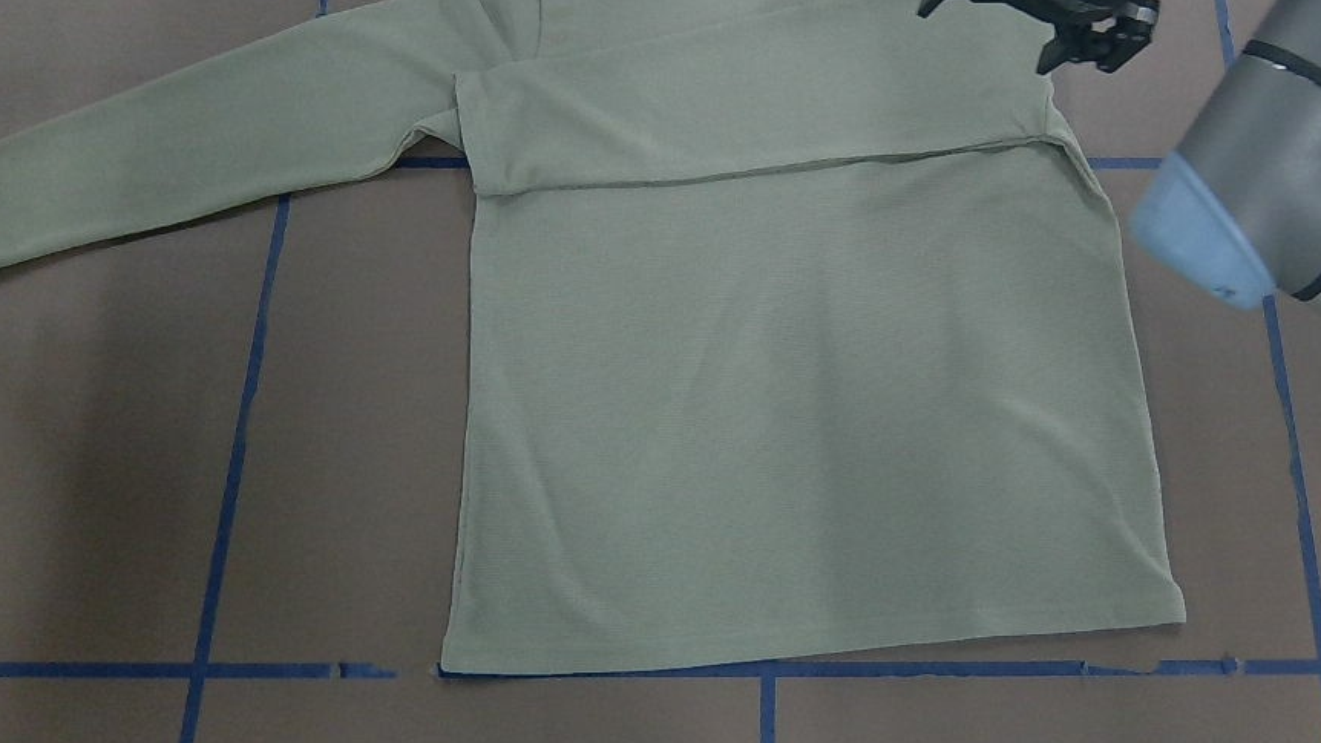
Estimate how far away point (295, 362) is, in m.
0.829
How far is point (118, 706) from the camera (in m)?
0.739
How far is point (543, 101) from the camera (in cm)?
90.2
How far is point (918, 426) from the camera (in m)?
0.819
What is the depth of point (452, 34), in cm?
93.5
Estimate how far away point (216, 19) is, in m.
0.940
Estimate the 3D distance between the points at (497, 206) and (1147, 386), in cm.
53.8
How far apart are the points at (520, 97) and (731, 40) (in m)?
0.187
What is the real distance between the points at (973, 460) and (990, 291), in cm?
13.7
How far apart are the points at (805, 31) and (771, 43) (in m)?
0.033
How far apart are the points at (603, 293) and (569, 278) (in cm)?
3.0
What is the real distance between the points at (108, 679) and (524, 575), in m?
0.291
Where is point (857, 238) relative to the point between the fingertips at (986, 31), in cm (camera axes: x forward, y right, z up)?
14.0, -8.0, -13.4
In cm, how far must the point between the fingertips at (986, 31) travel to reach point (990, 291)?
21.8
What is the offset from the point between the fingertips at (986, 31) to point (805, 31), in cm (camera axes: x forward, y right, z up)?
20.8, -12.2, 5.1
